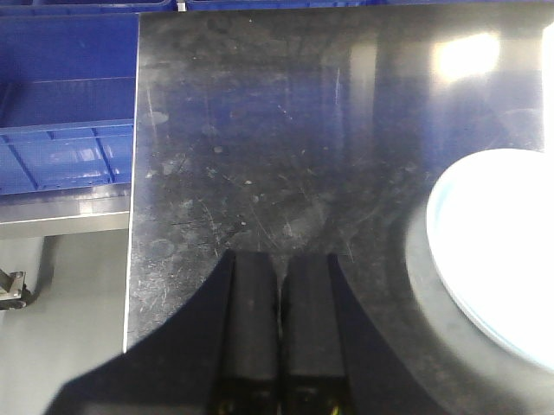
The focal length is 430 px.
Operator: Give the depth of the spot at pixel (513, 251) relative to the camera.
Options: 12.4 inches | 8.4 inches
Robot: 12.4 inches
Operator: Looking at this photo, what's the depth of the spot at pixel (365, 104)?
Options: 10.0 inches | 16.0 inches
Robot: 16.0 inches
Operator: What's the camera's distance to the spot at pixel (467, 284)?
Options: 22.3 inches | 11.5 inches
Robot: 11.5 inches
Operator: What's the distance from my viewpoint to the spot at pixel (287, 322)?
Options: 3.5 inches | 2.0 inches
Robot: 3.5 inches
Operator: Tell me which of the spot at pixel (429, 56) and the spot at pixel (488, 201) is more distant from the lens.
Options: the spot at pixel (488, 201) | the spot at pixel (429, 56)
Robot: the spot at pixel (429, 56)
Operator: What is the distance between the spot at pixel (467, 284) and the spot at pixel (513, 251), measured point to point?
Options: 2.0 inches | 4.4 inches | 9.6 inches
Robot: 2.0 inches
